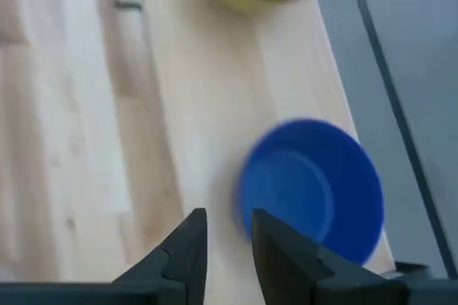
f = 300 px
required lateral move for the cobalt blue bowl at (312, 187): right
the cobalt blue bowl at (312, 187) approach depth from the gripper tips: 16 cm
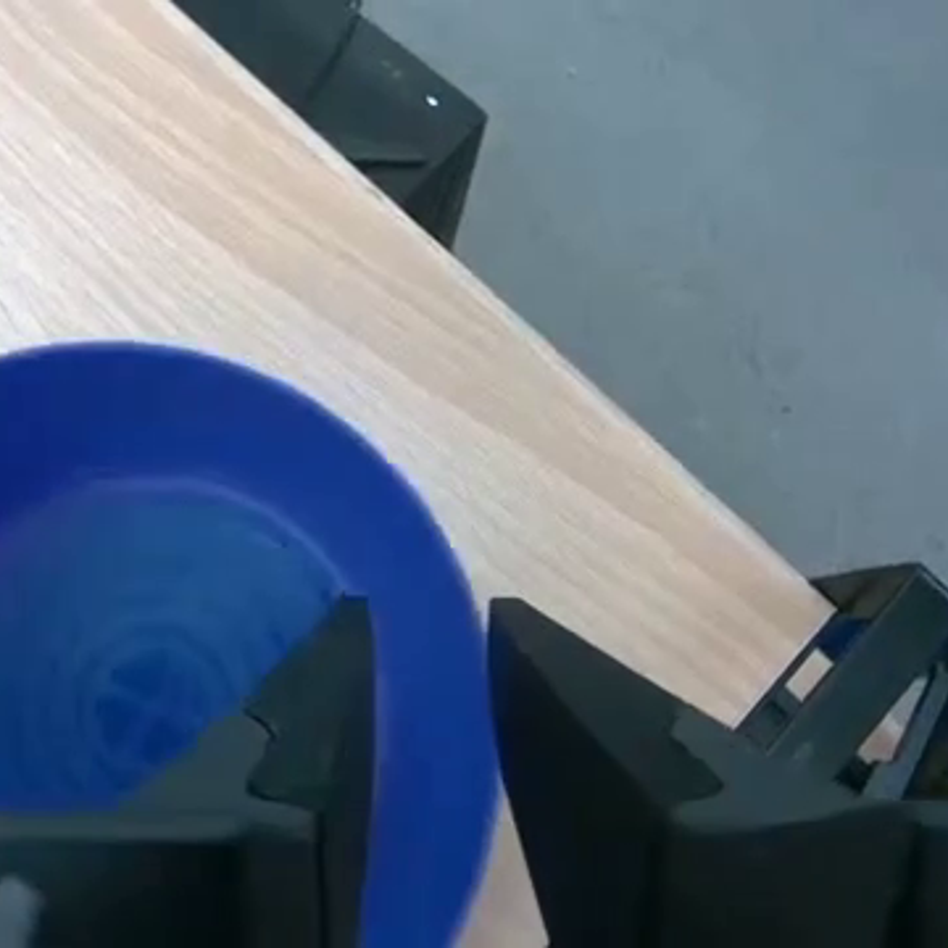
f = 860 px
required lateral move for the solid blue mini bowl at (30, 633): left
the solid blue mini bowl at (30, 633) approach depth from the gripper tips: 3 cm
